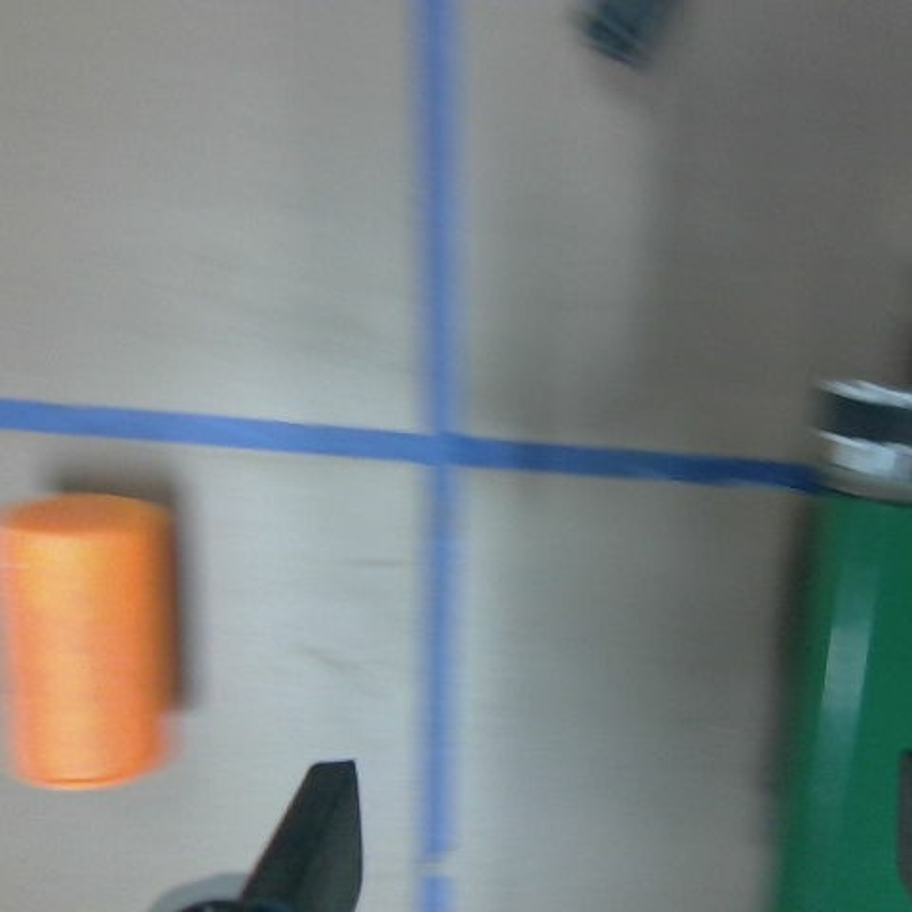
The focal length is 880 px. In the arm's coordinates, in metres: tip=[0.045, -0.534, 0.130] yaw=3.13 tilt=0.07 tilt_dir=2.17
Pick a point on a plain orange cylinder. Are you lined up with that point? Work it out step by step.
Plain orange cylinder: at (80, 561)
Spot straight below the gripper: (575, 560)
Offset right in the picture ≈ -0.146 m
Offset up in the picture ≈ 0.014 m
Picture right, in the arm's axes = (cos(yaw), sin(yaw)) = (cos(3.13), sin(3.13)) = (-1.000, 0.012)
Picture up, in the arm's axes = (-sin(yaw), cos(yaw)) = (-0.012, -1.000)
Move = offset right × picture right + offset up × picture up = -0.146 × (-1.000, 0.012) + 0.014 × (-0.012, -1.000) = (0.146, -0.016) m
New position = tip + move = (0.045, -0.534) + (0.146, -0.016) = (0.191, -0.550) m
Length of the move = √(0.146² + (-0.016)²) = 0.147 m
Lined up (within 0.02 m)? 0.147 ≥ 0.02, so no
